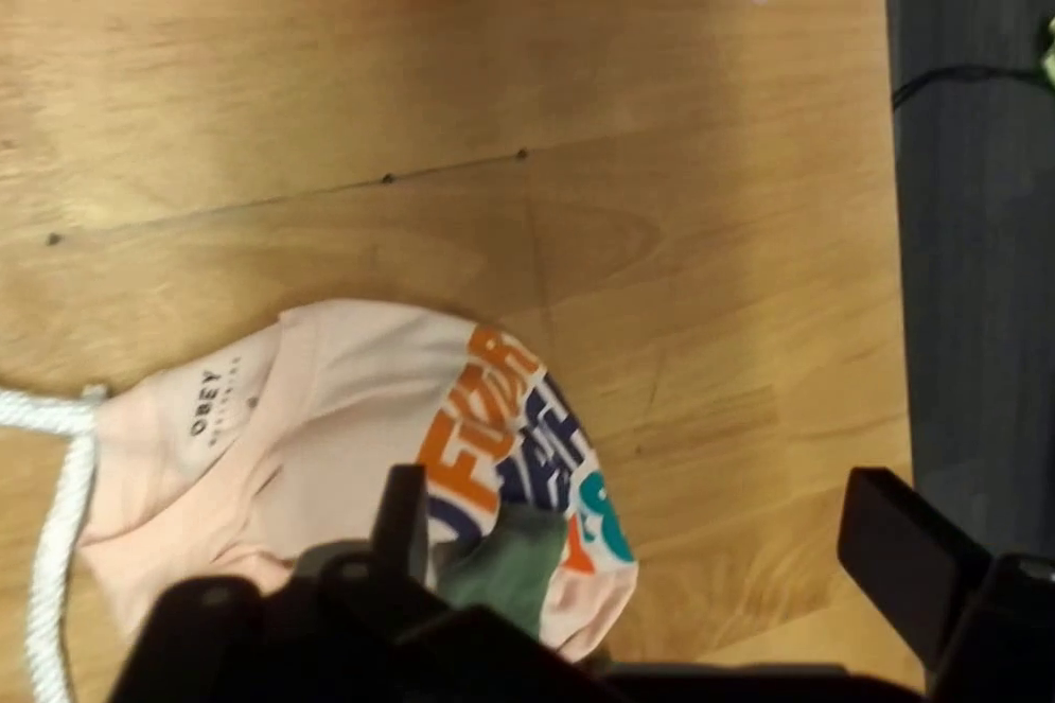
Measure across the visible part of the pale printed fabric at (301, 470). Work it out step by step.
Physical span ≈ 23.5 cm
Endpoints: (99, 458), (604, 488)
Span in pixels = √((604 - 99)² + (488 - 458)²) = 506 px
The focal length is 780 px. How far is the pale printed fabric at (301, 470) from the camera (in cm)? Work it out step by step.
Distance = focal length × physical span / span in pixels = 780 × 23.5 / 506 = 36.2 cm
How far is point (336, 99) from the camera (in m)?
0.350
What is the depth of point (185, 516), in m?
0.355
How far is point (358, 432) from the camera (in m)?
0.344
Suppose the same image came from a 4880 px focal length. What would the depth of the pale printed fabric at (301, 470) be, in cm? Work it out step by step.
Distance = focal length × physical span / span in pixels = 4880 × 23.5 / 506 = 226.6 cm
